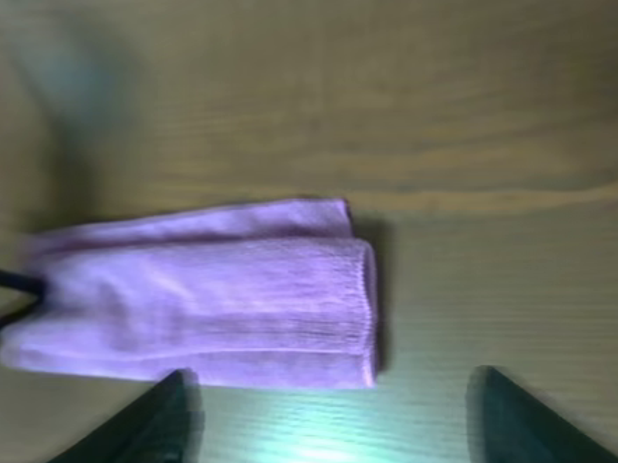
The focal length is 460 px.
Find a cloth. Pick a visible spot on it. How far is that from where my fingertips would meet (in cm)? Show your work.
Where the fingertips would meet: pixel (327, 402), depth ≈ 9.5 cm
Cloth: pixel (225, 293), depth ≈ 32.5 cm
Forward = object depth − fingertip depth = 32.5 − 9.5 = 23.0 cm
Right of the fingertips ≈ -7.3 cm
Down from the fingertips ≈ 0.6 cm
Distance = √(forward² + right² + down²) = √(23.0² + (-7.3)² + 0.6²) = 24.1 cm
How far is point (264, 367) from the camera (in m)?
0.309
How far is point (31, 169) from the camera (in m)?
0.403
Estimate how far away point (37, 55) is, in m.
0.413
